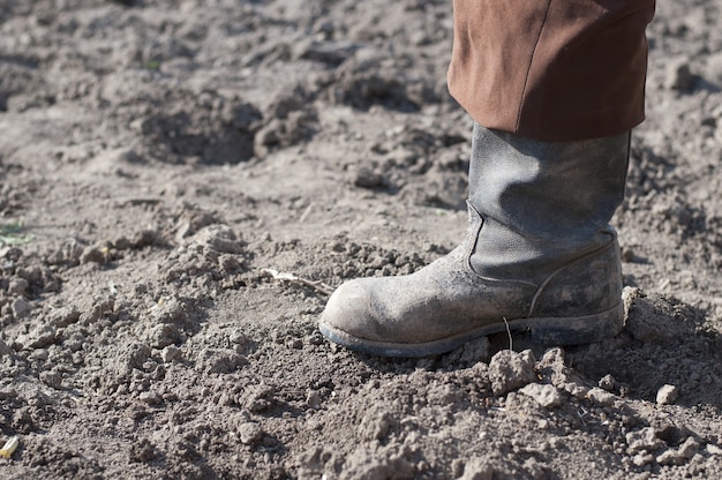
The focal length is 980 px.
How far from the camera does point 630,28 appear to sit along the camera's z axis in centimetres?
212

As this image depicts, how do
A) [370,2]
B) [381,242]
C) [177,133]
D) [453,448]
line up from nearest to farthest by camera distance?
1. [453,448]
2. [381,242]
3. [177,133]
4. [370,2]

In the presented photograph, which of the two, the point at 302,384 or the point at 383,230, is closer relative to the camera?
the point at 302,384

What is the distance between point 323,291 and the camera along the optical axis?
2.80 metres

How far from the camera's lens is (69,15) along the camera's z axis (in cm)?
586

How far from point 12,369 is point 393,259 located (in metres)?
1.12

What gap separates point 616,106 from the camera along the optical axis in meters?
2.21

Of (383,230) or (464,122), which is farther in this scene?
(464,122)

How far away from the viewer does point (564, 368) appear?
2.38 meters

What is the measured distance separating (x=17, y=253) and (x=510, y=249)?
171 cm

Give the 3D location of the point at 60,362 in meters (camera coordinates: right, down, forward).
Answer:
(-0.82, 0.33, 2.66)

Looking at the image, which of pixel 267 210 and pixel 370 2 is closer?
pixel 267 210

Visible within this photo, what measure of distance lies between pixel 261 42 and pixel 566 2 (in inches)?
140

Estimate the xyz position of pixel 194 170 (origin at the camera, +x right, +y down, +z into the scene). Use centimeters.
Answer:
(-69, -29, 407)

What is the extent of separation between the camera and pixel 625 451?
2.23m

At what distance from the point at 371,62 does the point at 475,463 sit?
3.26m

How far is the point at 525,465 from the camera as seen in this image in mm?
2137

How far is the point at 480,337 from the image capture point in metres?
2.54

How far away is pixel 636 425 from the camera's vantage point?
7.52ft

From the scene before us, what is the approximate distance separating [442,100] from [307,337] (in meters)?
2.40

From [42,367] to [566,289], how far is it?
140cm

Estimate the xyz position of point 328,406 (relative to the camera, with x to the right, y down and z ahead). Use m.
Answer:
(-0.08, 0.40, 2.37)

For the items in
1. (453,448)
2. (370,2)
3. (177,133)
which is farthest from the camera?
(370,2)
